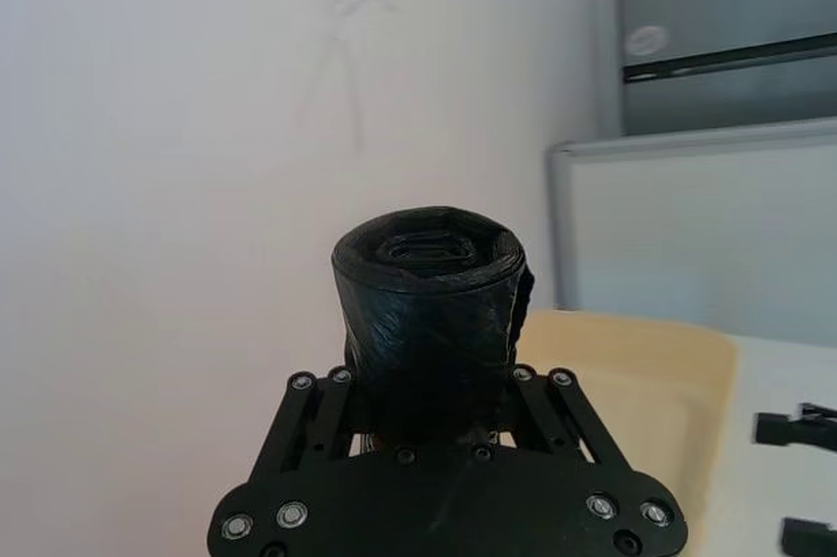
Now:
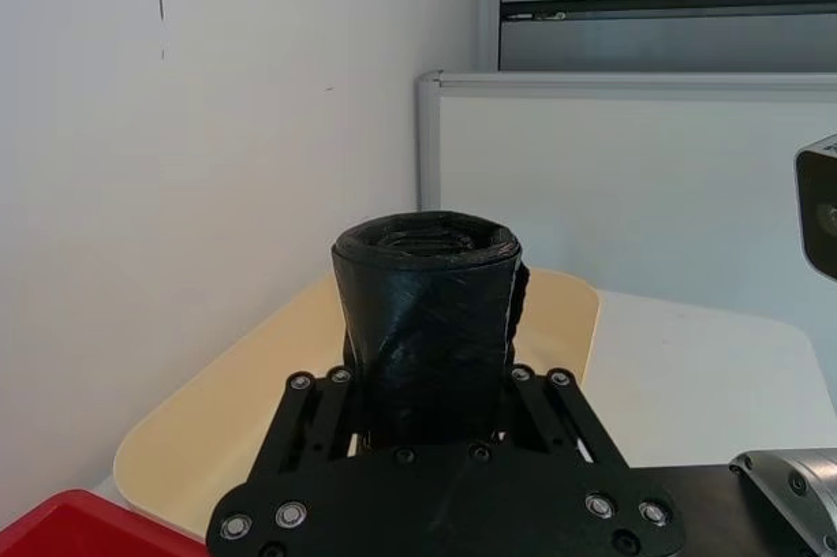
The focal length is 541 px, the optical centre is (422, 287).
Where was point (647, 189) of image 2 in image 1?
[785, 234]
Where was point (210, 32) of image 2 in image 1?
[391, 154]
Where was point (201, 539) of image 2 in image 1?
hidden
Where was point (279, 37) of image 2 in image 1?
[438, 145]
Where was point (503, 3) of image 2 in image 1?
[624, 67]
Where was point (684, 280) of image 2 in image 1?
[836, 321]
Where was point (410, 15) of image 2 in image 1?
[540, 98]
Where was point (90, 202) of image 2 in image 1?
[319, 293]
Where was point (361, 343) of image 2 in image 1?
on the gripper
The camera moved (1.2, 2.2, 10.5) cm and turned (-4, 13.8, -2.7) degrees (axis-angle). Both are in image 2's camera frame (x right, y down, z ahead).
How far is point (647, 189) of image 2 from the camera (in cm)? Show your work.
Match in image 1: (785, 234)
Lens distortion: small
Without the rotation = (785, 234) rotated by (4, -13.8, 2.7) degrees = (624, 216)
Shift in y = 216 - 189 = 27 px
Pixels from centre = 216 - 287 = -71 px
Depth = (focal length × move down - pixels from centre × move ahead) / shift = (541 × 2.2 - (-71) × 10.5) / 27 = (1190.2 - (-745.5)) / 27 = 1935.7 / 27 = 71.7 cm
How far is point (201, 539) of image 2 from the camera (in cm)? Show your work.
Match in image 1: hidden, so can't triangulate
Depth ≈ 26.4 cm
